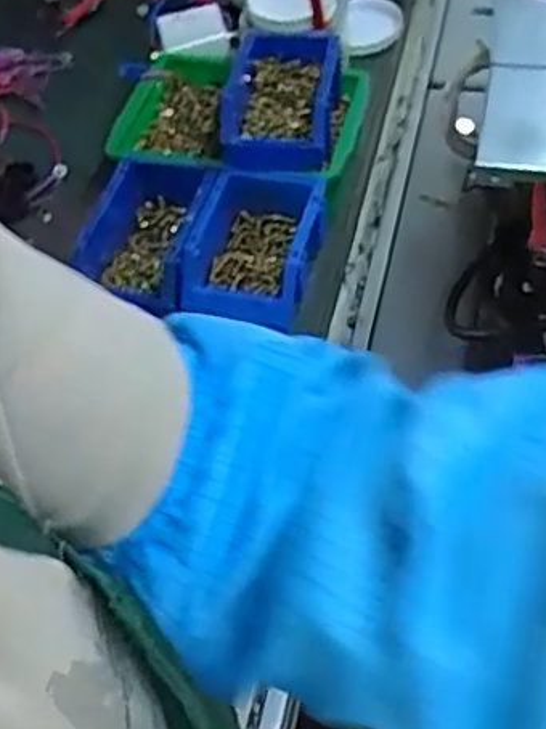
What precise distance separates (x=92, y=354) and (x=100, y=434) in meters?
0.02

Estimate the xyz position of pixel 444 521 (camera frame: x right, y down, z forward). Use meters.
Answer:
(0.043, 0.039, 0.231)

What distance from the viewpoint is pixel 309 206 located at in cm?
90.4

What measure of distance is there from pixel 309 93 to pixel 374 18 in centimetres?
30.5

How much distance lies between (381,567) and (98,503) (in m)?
0.09

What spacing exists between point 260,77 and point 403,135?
20.3 centimetres

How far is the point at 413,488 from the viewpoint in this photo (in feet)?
0.78

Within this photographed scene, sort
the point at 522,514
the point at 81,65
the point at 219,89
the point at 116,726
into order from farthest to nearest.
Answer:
1. the point at 81,65
2. the point at 219,89
3. the point at 116,726
4. the point at 522,514

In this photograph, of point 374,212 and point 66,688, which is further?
point 374,212

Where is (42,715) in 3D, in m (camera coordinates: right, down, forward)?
(-0.056, 0.085, 0.229)

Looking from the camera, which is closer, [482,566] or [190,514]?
[482,566]

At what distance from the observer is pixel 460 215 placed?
95.3cm

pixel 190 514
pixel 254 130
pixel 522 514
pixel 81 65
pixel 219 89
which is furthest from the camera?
pixel 81 65

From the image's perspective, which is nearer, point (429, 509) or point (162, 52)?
point (429, 509)

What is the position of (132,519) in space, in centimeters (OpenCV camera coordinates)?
(-4.1, 4.6, 27.7)

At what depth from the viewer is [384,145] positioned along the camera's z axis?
1066 mm

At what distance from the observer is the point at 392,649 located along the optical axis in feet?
0.76

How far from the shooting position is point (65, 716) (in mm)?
235

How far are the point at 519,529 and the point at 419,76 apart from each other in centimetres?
104.3

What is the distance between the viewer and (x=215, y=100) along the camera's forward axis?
1.04m

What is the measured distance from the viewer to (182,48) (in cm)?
108.4

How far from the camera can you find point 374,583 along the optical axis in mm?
239

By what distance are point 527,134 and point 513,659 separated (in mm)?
464
